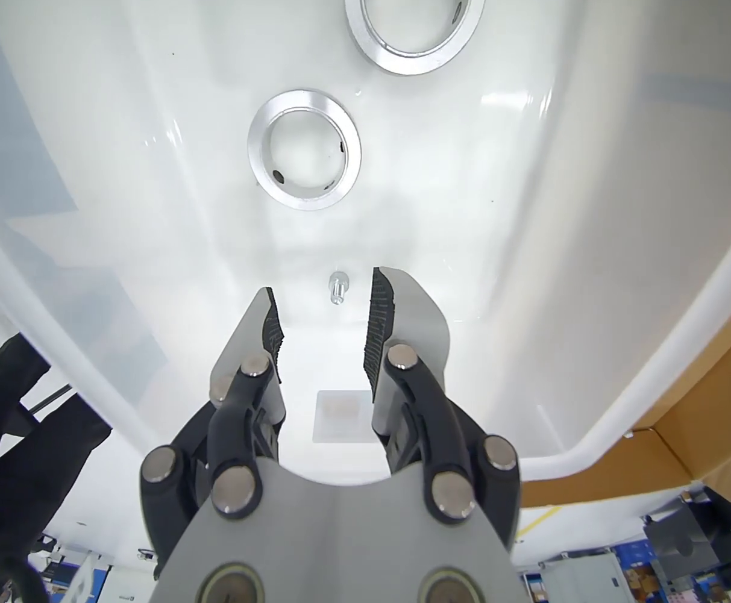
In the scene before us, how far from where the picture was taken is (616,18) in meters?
0.11

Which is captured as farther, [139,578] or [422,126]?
[139,578]

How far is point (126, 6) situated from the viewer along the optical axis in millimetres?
95

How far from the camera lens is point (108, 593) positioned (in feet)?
12.76

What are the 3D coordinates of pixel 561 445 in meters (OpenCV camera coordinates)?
(0.092, 0.068, 0.138)

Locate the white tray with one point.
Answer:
[651,384]

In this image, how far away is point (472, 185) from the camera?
0.15m

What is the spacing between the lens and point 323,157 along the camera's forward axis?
0.445 feet

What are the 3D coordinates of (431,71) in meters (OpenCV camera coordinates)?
(0.027, -0.096, 0.117)

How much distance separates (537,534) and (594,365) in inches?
185.09

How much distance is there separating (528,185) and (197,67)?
0.16 metres

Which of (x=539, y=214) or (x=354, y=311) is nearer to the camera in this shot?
(x=539, y=214)

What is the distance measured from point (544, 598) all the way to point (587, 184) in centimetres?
739.5

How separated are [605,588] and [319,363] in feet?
20.82

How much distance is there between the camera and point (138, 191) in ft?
0.41

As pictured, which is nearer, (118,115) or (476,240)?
(118,115)

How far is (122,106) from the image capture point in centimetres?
11.3

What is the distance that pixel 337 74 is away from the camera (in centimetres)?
11.6
